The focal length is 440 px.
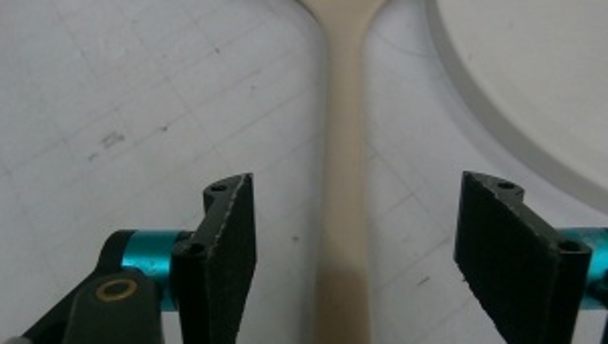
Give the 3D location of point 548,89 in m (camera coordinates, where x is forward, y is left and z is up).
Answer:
(0.153, -0.086, 0.029)

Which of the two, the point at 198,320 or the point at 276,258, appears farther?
the point at 276,258

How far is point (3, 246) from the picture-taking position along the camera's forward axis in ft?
0.52

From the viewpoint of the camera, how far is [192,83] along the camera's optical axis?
0.589 feet

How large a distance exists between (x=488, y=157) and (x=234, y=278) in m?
0.11

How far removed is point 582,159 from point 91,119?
0.18 meters

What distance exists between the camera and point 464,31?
165 millimetres

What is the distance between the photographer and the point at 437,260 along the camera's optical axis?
5.65 inches

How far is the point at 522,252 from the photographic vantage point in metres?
0.08

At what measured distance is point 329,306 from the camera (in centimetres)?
13.6

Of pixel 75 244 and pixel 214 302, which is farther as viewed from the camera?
pixel 75 244

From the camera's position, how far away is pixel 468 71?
0.523 feet

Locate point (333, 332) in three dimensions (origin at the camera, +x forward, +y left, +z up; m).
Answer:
(0.132, -0.009, -0.049)

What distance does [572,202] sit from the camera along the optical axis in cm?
14.8

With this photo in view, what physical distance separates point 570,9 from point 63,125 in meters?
0.20

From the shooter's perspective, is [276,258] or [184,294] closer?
[184,294]

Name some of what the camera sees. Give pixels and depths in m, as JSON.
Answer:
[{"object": "spoon", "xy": [343, 198], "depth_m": 0.151}]

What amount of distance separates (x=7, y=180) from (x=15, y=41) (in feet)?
0.22
